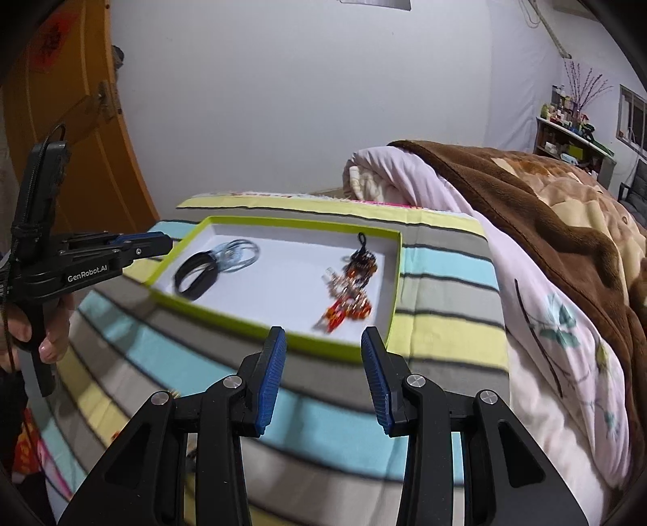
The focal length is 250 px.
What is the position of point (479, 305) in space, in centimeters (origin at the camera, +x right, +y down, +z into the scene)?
(16.5, 3.5, 22.1)

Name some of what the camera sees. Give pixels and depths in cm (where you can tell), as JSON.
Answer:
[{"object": "orange door", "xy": [93, 121]}, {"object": "striped cloth", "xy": [445, 259], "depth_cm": 27.4}, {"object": "brown blanket", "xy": [546, 211]}]

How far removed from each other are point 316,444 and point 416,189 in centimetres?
48.7

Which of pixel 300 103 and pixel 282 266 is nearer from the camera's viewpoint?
pixel 282 266

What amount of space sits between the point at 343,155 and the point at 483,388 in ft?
4.30

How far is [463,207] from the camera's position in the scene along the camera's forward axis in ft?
1.34

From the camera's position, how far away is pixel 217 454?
4.6 cm

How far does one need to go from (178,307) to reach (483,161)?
70.1 cm

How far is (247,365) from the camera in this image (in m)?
0.09

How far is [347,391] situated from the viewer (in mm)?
182

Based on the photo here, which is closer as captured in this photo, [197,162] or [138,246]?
[138,246]

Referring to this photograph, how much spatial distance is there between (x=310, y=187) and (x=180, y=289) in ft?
3.88

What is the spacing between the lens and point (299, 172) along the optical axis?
127.1 cm

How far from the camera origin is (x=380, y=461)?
13.6 cm

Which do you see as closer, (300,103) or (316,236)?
(316,236)

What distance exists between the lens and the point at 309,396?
0.593ft

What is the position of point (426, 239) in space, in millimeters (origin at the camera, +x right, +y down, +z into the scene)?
(136, -42, 304)

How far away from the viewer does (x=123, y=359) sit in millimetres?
207
